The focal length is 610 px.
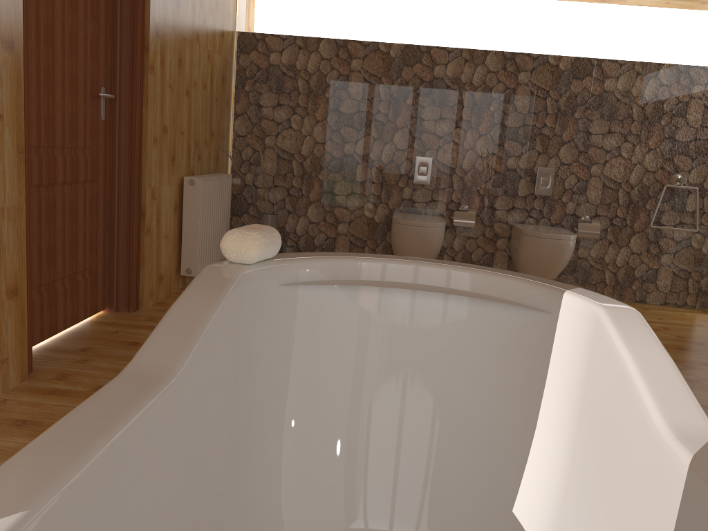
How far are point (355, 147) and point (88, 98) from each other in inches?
82.5

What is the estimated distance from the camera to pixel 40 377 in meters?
2.32

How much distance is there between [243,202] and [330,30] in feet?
4.62

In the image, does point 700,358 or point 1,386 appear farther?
point 700,358

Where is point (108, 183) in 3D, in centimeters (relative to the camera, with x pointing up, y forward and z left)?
(41, 308, 124)

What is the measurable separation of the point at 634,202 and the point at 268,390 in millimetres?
3853

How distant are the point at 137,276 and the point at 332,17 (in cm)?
237

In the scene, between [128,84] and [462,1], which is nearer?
[128,84]

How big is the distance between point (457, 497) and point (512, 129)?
3.47 metres

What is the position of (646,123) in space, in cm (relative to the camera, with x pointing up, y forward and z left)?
(100, 432, -206)

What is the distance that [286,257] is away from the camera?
55.1 inches

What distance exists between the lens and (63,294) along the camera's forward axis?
2.77 m

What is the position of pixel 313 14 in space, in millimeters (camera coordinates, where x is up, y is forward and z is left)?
(1789, 4378, 289)

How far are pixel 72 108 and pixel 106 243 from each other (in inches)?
28.3

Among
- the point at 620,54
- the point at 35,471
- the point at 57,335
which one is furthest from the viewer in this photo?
the point at 620,54

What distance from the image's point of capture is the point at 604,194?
4.43 meters

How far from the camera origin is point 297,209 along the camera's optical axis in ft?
15.2

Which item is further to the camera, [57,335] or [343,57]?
[343,57]

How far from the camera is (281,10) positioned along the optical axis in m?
4.39

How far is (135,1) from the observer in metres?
2.95

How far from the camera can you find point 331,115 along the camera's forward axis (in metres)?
4.49

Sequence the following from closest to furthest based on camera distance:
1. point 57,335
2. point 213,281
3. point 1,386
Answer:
1. point 213,281
2. point 1,386
3. point 57,335

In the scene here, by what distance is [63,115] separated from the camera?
104 inches
